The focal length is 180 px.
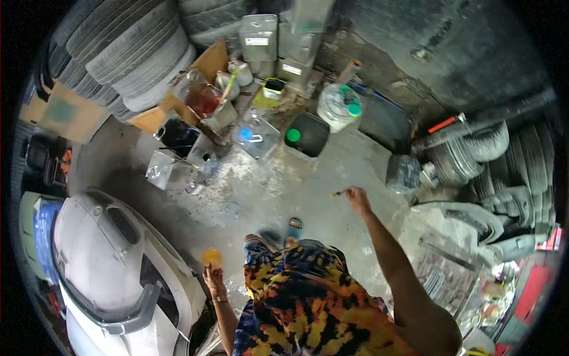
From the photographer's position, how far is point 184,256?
1364mm

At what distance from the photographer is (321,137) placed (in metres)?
1.41

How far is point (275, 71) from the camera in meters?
1.30

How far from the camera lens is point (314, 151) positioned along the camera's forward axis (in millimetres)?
1360

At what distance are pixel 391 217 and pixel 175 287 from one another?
1.79 m

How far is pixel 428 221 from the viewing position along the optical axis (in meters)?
1.39

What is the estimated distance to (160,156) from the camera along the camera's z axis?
1.09 metres

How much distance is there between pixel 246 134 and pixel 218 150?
0.45m

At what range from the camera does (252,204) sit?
4.605 ft

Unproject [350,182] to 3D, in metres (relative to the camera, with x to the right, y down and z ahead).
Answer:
(0.512, 0.002, 1.510)

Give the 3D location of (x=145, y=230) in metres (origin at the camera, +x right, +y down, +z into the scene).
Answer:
(-1.031, 0.341, 0.945)

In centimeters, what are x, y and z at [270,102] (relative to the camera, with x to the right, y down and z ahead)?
(-16.6, -66.7, 141.6)

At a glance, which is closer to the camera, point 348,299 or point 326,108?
point 348,299

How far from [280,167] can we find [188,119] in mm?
823

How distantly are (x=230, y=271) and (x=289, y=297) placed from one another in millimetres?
1231

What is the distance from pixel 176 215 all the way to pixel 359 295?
5.230 ft

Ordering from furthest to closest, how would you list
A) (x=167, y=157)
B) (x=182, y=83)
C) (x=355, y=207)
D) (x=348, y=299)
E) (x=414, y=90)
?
1. (x=414, y=90)
2. (x=167, y=157)
3. (x=182, y=83)
4. (x=355, y=207)
5. (x=348, y=299)

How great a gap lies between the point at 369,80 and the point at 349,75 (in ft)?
1.62

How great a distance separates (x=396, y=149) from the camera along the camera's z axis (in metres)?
1.50

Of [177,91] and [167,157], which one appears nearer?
[177,91]

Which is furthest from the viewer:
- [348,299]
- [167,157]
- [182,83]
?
[167,157]

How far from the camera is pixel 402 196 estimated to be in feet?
4.74
